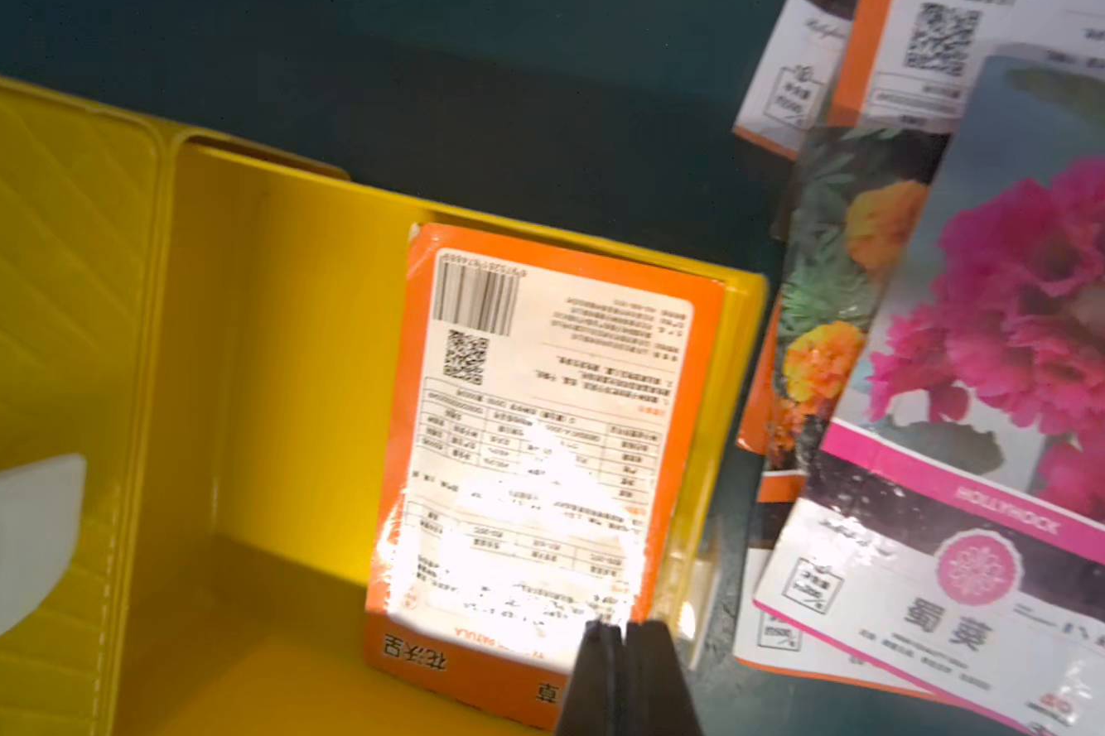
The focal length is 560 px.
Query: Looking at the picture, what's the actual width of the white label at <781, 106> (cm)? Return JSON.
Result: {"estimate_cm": 2.3}
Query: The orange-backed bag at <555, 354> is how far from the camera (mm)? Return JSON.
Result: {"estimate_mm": 196}
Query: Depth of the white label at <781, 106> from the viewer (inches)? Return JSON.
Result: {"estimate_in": 7.3}
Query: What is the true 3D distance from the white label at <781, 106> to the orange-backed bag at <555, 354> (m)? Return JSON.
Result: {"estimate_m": 0.108}
